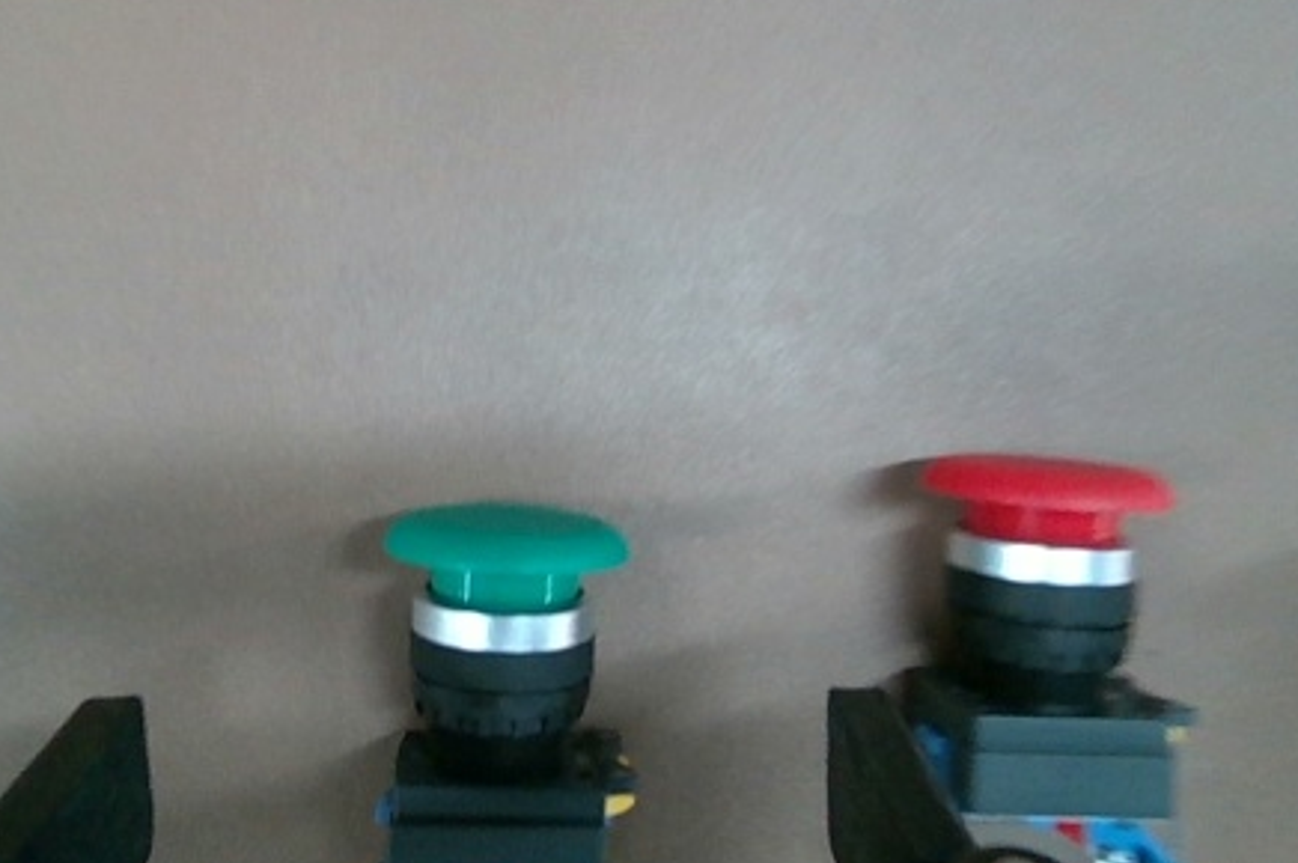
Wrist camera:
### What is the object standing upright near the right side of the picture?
It is a push button with a red mushroom-shaped cap.

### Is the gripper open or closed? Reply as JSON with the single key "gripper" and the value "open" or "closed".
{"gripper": "open"}

### Please estimate the real-world length of the green-capped button located at 504,546, taking its longest visible dimension. (in centimetres)
3.5 cm

### how far is the red-capped button located at 1040,602 from the green-capped button located at 504,546 in real life
(in centimetres)
8.4 cm

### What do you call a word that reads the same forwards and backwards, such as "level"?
A word that reads the same both ways is called a palindrome.

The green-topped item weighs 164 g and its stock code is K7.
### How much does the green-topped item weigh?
164 g

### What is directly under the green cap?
A shiny silver ring is directly under the green cap.

